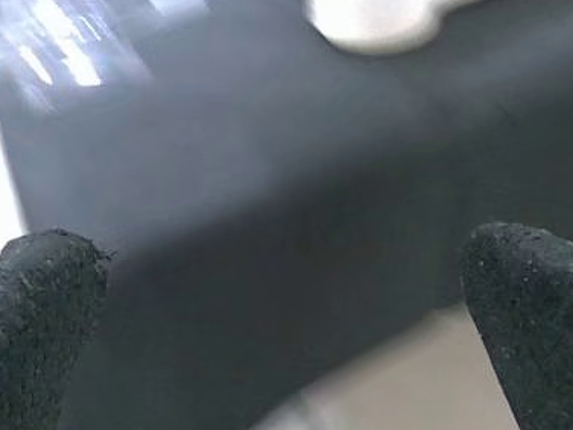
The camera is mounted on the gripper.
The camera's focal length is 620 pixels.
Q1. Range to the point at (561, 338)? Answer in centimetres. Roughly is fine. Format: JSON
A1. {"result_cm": 8}

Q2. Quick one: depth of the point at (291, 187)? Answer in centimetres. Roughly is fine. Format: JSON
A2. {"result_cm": 21}

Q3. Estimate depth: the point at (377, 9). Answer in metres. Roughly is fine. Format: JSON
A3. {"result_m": 0.23}

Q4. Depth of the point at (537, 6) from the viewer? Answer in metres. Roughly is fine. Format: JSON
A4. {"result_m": 0.26}

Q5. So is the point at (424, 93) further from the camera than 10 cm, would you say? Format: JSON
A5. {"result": true}

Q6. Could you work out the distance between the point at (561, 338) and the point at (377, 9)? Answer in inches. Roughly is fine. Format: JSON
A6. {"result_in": 7}

